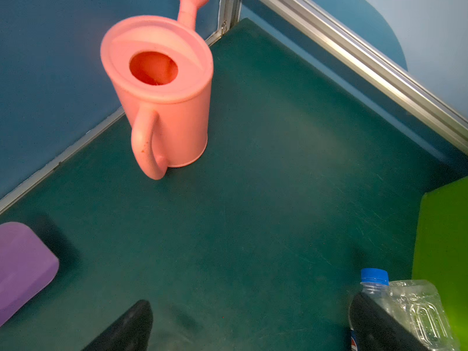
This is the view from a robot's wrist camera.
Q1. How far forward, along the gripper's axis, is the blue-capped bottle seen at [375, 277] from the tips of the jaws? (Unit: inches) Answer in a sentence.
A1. The blue-capped bottle seen at [375, 277] lies ahead of the gripper tips, along the gripper axis, by 4.3 in.

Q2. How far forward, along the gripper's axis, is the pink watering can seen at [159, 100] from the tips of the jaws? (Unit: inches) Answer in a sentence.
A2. The pink watering can seen at [159, 100] lies ahead of the gripper tips, along the gripper axis, by 4.6 in.

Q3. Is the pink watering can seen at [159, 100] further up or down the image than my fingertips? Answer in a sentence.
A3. The pink watering can seen at [159, 100] is further up in the image.

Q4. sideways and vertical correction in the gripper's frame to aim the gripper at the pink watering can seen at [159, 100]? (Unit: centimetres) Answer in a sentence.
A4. To line the gripper up with the pink watering can seen at [159, 100] in its own frame, it should move 7.2 cm left and 7.6 cm up.

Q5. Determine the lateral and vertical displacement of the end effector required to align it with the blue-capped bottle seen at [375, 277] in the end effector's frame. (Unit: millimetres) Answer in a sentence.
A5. To center the blue-capped bottle seen at [375, 277] on the tool axis, the gripper moves 159 mm right and 113 mm down.

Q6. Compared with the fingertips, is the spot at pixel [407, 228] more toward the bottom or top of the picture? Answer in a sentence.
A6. The spot at pixel [407, 228] is closer to the top edge than the fingertips.

